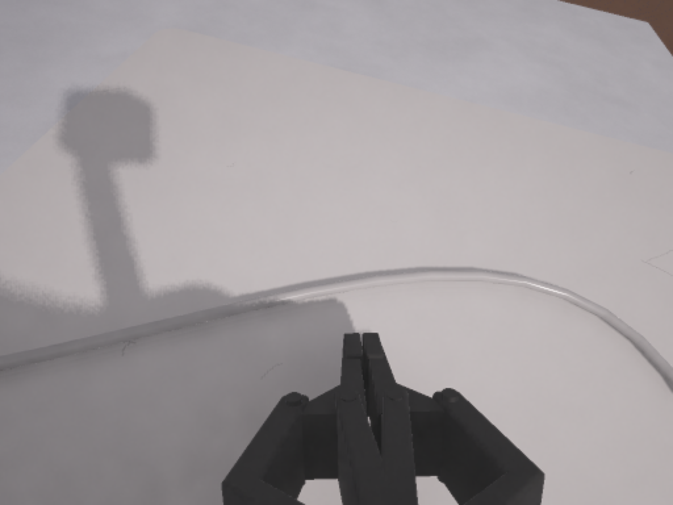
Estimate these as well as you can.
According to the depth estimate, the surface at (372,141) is twenty-seven centimetres from the camera.
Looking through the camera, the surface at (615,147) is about thirty-one centimetres away.
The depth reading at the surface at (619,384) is nineteen centimetres.
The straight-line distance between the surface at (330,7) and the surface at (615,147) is twenty-seven centimetres.
